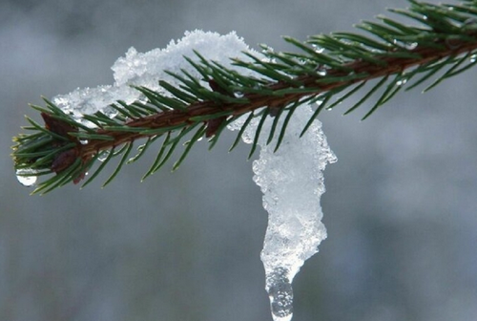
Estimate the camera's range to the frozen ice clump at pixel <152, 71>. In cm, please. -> I'd estimate 30.5 cm.
